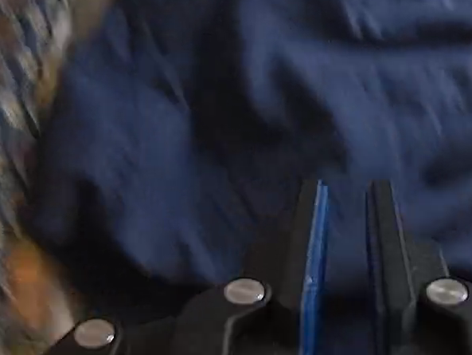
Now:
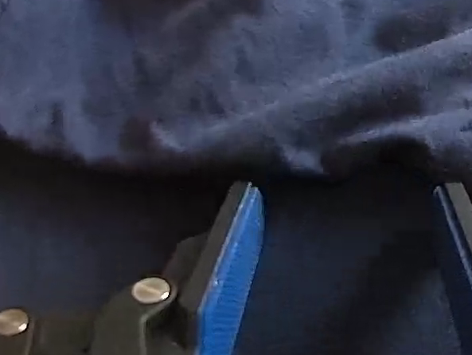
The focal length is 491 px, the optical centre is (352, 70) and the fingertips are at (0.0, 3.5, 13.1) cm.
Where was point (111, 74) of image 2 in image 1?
[221, 210]
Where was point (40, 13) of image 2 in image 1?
[150, 155]
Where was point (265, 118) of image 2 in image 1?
[355, 248]
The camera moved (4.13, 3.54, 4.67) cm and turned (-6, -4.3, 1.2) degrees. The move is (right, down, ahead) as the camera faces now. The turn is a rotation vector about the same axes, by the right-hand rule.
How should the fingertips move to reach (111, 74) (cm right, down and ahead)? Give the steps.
Same point in image 1: (221, 210)
Lens distortion: too large to triangulate
Estimated depth ~ 14.3 cm
Right of the camera ~ -7.7 cm
Down from the camera ~ 0.1 cm
From the fingertips = (right, down, depth) - fingertips = (-7.7, 0.1, 14.3) - (0.0, 3.5, 13.1) = (-7.7, -3.4, 1.2) cm
Between the fingers? no
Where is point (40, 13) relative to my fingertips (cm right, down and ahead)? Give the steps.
Same point in image 1: (150, 155)
Lens distortion: too large to triangulate
Estimated depth ~ 14.2 cm
Right of the camera ~ -10.6 cm
Down from the camera ~ -1.9 cm
From the fingertips = (right, down, depth) - fingertips = (-10.6, -1.9, 14.2) - (0.0, 3.5, 13.1) = (-10.6, -5.4, 1.1) cm
Between the fingers? no
